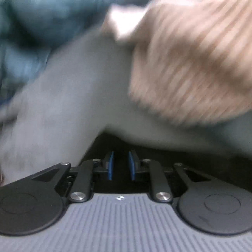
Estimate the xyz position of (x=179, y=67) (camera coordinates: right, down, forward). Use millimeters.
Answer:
(57, -60, 134)

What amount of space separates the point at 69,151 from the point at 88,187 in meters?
0.117

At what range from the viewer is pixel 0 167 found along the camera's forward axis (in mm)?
172

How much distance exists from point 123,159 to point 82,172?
2.57 inches

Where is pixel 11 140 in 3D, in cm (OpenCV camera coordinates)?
(-20.7, 2.9, 20.1)

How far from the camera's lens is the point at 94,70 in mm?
254

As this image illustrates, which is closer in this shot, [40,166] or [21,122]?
[40,166]

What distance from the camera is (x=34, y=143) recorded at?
187 mm

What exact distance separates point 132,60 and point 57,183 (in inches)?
9.55

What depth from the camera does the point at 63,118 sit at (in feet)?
0.661

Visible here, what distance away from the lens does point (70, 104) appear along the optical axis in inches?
8.47

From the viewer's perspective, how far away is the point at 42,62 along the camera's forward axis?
346 millimetres

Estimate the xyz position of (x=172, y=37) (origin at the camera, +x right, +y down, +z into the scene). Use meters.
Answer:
(0.049, -0.091, 0.124)

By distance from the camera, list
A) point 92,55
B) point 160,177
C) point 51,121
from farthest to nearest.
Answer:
point 92,55 > point 51,121 > point 160,177

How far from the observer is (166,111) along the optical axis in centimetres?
16.5

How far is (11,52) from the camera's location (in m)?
0.265

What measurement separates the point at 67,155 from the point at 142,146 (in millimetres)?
92

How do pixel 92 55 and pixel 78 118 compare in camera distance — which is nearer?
pixel 78 118

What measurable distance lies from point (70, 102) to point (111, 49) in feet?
0.535

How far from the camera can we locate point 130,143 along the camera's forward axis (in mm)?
156

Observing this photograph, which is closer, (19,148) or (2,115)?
(19,148)

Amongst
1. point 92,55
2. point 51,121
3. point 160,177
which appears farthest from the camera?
point 92,55

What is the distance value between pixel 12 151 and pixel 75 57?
0.251 metres
